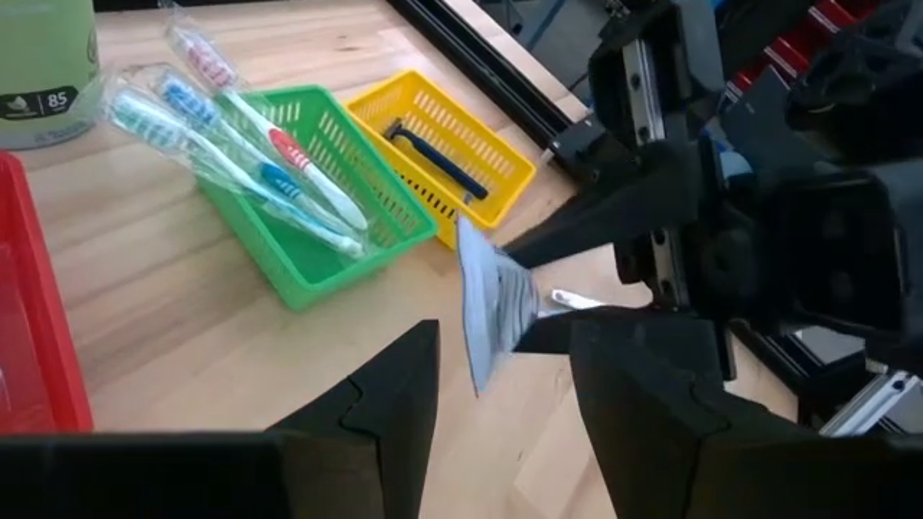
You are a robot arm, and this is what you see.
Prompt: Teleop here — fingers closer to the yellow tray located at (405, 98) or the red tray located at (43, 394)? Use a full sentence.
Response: If you compare the yellow tray located at (405, 98) and the red tray located at (43, 394), the one nearest the gripper jaws is the red tray.

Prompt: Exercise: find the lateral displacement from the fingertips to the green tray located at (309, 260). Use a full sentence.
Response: The sideways correction needed to align the end effector with the green tray located at (309, 260) is 4.8 inches to the left.

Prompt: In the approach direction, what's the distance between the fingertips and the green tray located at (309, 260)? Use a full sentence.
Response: In the gripper's forward direction, the gap from the tips to the green tray located at (309, 260) measures 8.4 inches.

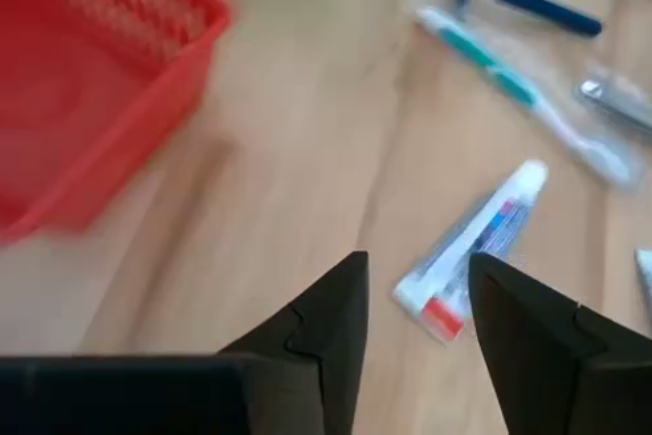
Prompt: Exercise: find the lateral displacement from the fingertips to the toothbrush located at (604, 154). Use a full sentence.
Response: The sideways correction needed to align the end effector with the toothbrush located at (604, 154) is 4.8 inches to the right.

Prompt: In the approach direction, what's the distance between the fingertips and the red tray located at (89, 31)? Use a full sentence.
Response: In the gripper's forward direction, the gap from the tips to the red tray located at (89, 31) measures 4.3 inches.

